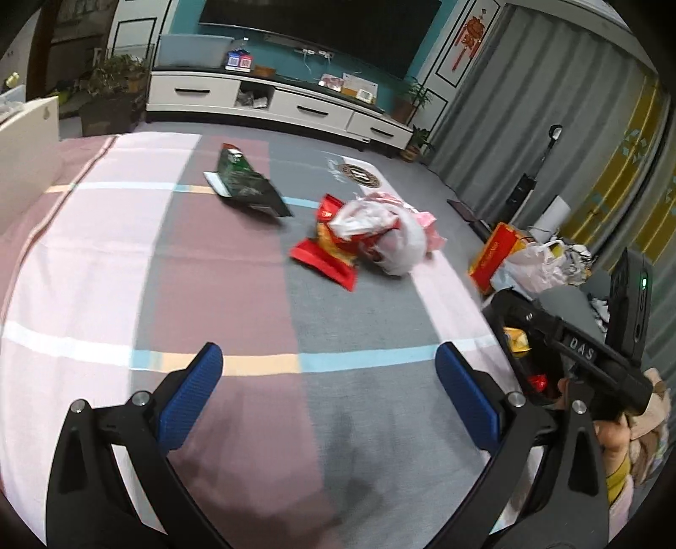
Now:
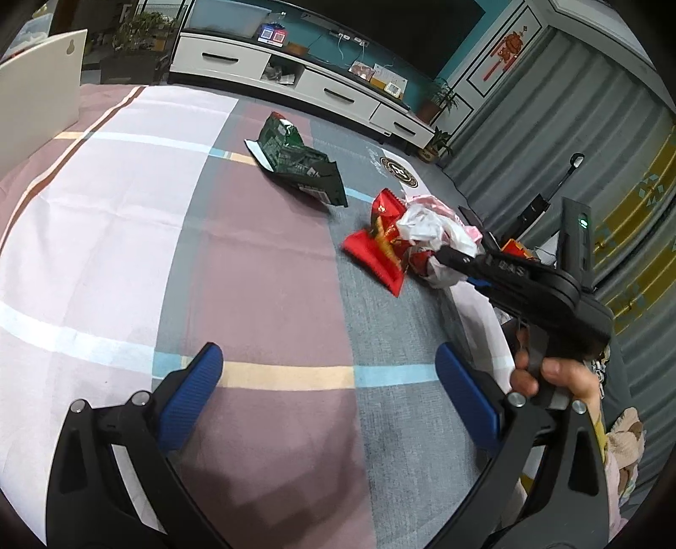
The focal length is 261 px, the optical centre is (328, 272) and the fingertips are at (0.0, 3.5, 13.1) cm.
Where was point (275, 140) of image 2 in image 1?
[227, 169]
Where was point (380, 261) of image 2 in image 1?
[327, 260]
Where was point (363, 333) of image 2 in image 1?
[308, 325]
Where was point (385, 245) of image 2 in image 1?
[330, 245]
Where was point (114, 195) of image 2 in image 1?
[97, 235]
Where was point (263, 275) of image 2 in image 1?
[216, 284]
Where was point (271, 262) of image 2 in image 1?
[224, 273]
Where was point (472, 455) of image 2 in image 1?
[445, 439]
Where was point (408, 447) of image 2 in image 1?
[362, 429]
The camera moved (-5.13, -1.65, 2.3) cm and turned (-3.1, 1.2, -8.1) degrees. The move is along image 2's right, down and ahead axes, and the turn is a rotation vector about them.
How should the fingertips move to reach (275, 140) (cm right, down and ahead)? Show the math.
Match in image 1: (227, 169)
Lens distortion: too large to triangulate
Estimated depth ≈ 23.9 cm
Right of the camera ≈ -5.4 cm
Down from the camera ≈ -13.6 cm
Offset = (right, down, depth) - fingertips = (-5.4, -13.6, 23.9) - (0.0, 3.5, 13.1) = (-5.4, -17.1, 10.8) cm
Between the fingers? no
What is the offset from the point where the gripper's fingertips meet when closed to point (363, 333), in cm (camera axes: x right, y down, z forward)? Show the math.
Match in image 1: (308, 325)
Lens distortion: small
Without the rotation = (308, 325) rotated by (3.1, -1.2, 8.1) degrees = (296, 307)
Parallax in x = 296 - 363 = -67 px
Pixels from centre = 296 - 328 = -32 px
Depth = (focal length × move right - pixels from centre × move ahead) / parallax = (261 × (-5.13) - (-32) × 2.3) / (-67) = (-1338.93 - (-73.6)) / (-67) = -1265.33 / (-67) = 18.9 cm
Right of the camera ≈ 2.6 cm
Down from the camera ≈ 4.6 cm
Offset = (right, down, depth) - fingertips = (2.6, 4.6, 18.9) - (0.0, 3.5, 13.1) = (2.6, 1.1, 5.8) cm
Between the fingers? no
